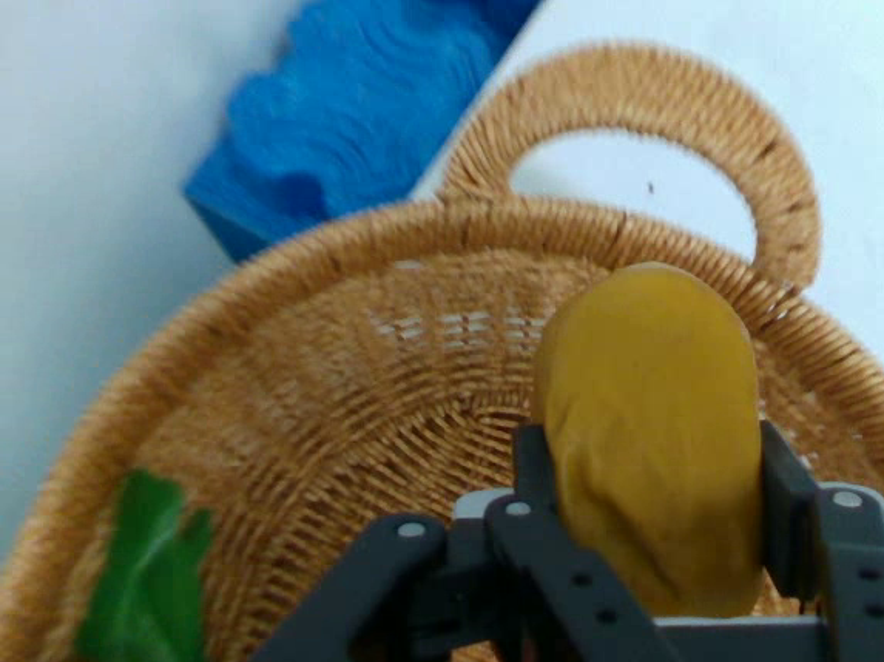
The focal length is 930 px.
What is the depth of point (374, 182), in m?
0.46
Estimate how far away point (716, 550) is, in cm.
16.6
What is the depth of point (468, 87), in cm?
49.0
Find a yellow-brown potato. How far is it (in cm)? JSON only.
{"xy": [645, 375], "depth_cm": 17.2}
